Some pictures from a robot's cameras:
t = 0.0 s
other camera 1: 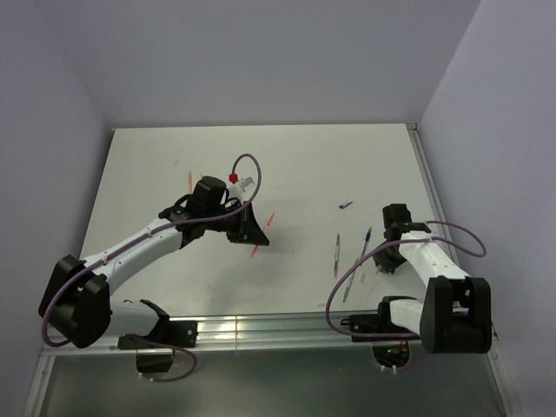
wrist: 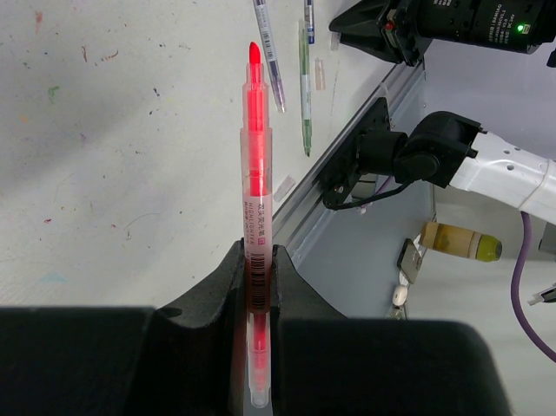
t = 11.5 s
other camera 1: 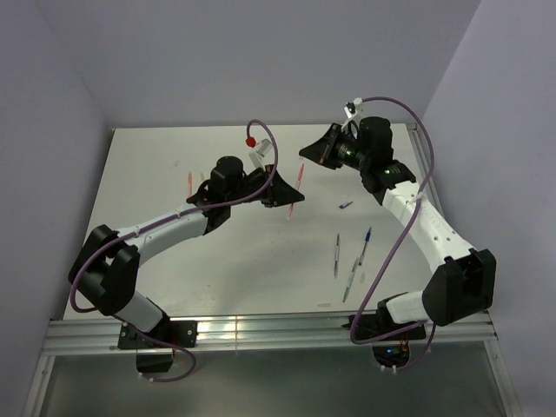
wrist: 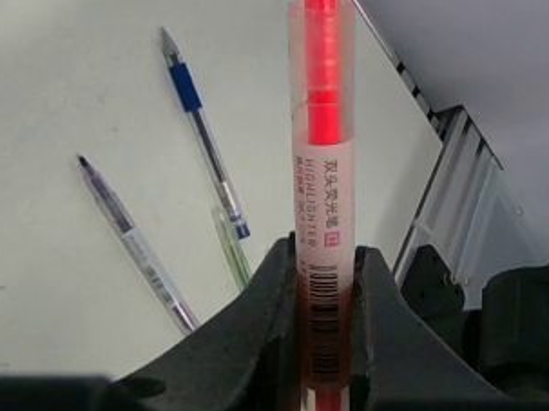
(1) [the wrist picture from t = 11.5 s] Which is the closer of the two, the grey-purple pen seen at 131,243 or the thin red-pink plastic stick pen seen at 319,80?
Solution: The thin red-pink plastic stick pen.
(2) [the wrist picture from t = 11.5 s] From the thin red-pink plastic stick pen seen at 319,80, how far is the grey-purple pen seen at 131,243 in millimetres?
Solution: 296 mm.
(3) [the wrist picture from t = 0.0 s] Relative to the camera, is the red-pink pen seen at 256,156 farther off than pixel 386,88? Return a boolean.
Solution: False
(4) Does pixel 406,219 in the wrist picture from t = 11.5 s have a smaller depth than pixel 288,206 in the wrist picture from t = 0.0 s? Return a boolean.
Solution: False
